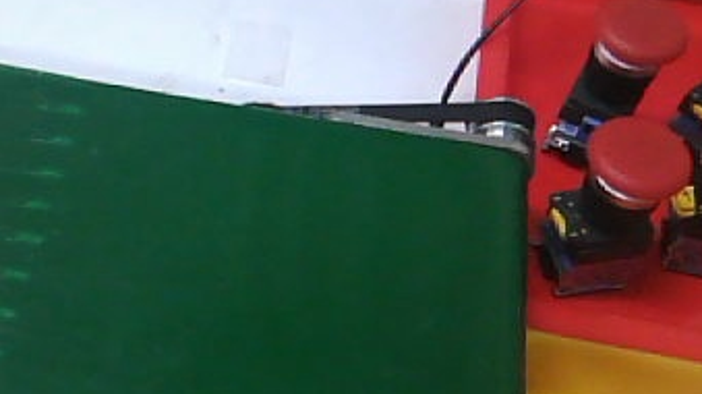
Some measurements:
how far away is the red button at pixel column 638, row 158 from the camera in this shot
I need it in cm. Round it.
37cm
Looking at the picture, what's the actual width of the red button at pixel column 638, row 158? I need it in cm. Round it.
3cm
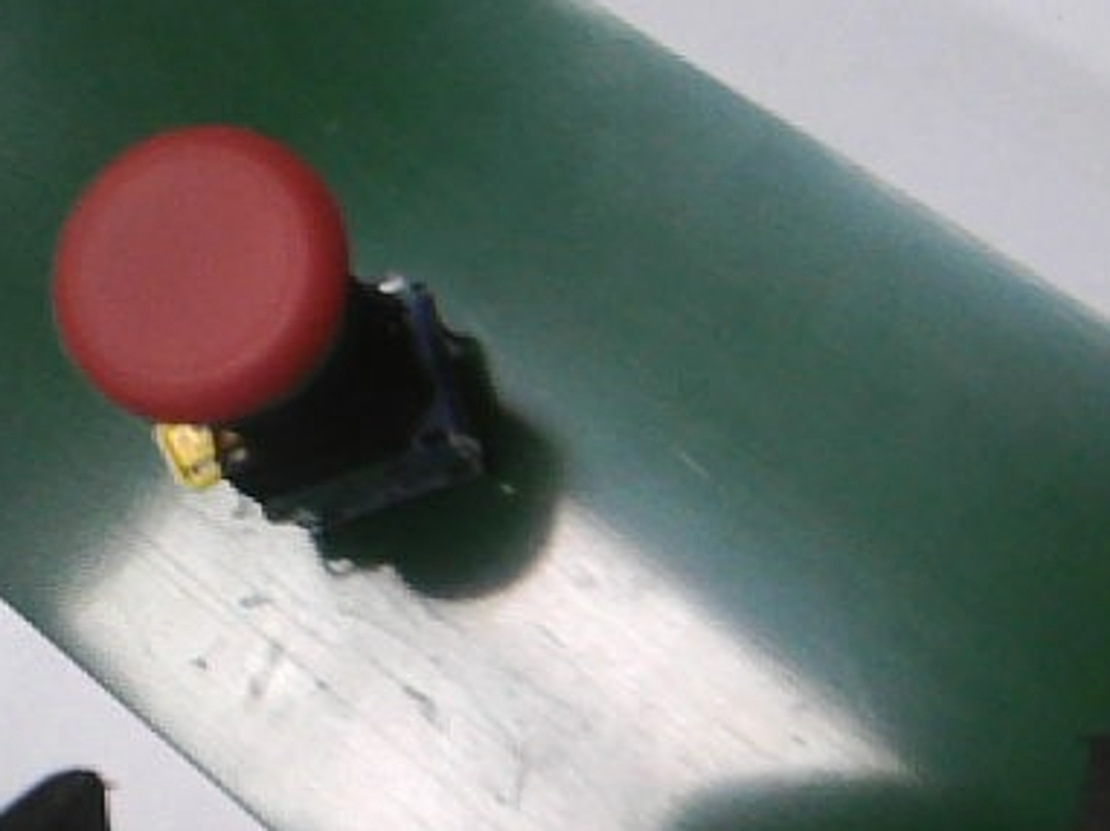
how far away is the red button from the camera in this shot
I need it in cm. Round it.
17cm
